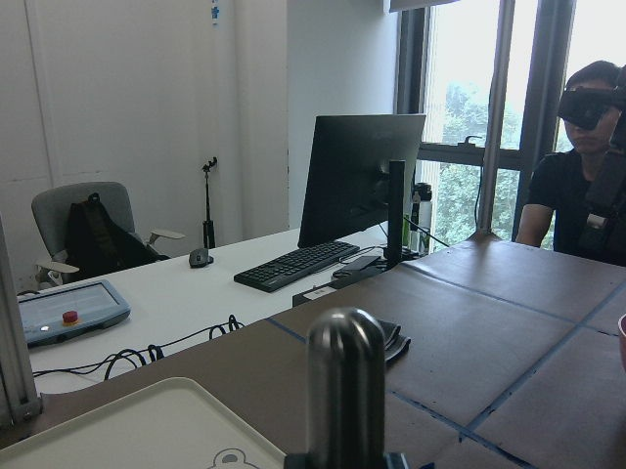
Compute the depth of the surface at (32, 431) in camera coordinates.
Approximately 21.1 inches.
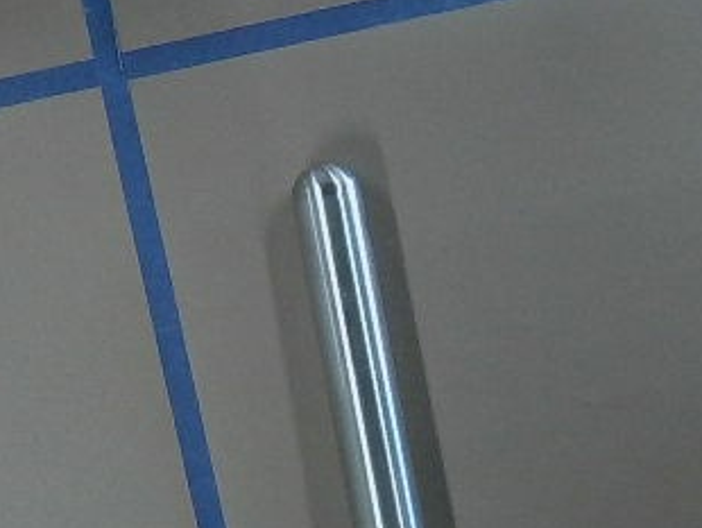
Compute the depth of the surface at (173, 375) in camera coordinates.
Approximately 14.5 inches.
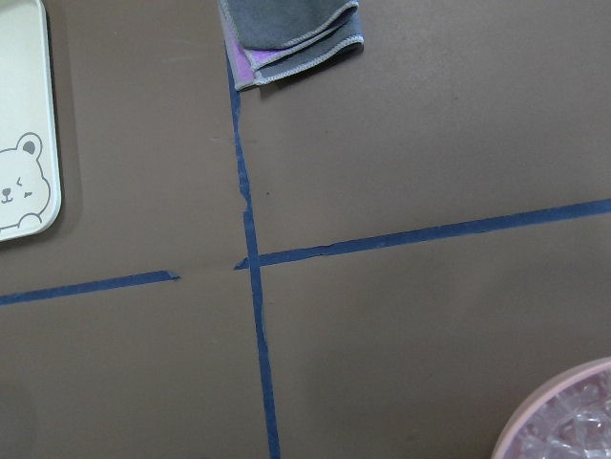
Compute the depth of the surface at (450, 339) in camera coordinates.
Approximately 13.5 inches.
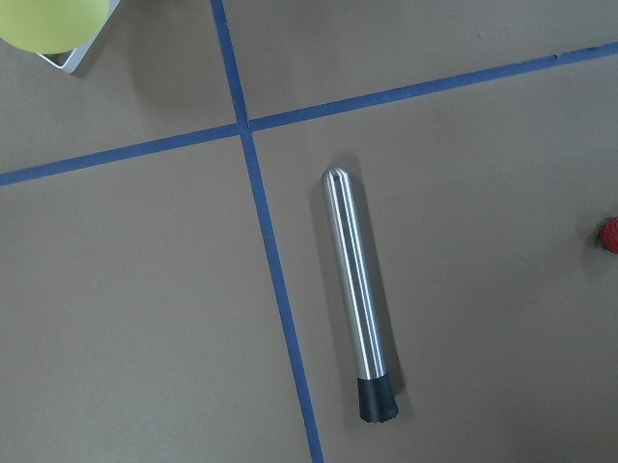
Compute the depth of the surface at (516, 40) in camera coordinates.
Approximately 14.5 inches.
